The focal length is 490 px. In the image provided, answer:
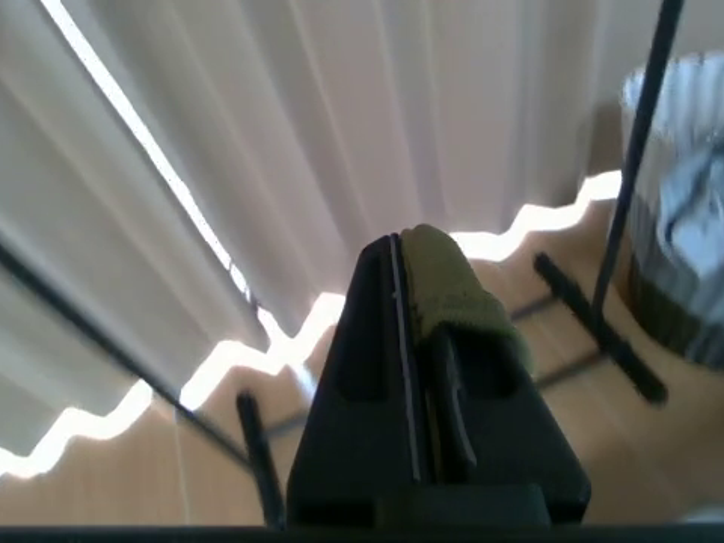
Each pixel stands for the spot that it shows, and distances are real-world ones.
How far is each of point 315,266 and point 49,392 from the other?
62.4 centimetres

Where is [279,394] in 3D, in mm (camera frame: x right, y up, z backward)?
(-182, -271, -1099)

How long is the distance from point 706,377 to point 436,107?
0.713 metres

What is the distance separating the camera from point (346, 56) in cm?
75.1

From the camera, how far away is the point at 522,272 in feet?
3.757

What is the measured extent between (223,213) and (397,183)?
1.073 ft

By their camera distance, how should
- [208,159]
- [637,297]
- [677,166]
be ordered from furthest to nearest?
[637,297] → [208,159] → [677,166]

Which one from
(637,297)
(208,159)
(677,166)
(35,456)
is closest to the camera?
(677,166)

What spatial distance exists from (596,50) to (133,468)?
126.1cm

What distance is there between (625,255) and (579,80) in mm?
375

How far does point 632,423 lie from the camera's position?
35.16 inches

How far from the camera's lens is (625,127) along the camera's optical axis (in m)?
0.815

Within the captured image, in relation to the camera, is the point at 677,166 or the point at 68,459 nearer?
the point at 677,166

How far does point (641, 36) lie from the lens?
93.3 cm

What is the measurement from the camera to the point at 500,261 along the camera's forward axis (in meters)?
1.178

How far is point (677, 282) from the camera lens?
813mm

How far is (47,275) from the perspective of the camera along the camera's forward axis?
0.781 m

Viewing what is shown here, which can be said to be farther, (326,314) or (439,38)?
(326,314)

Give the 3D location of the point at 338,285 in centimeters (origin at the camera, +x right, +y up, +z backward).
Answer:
(-5.3, -3.0, -110.0)

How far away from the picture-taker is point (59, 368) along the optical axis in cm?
98.8

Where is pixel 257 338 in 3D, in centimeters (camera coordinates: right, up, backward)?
(-23.2, -14.7, -109.9)

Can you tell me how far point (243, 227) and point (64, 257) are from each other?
287mm
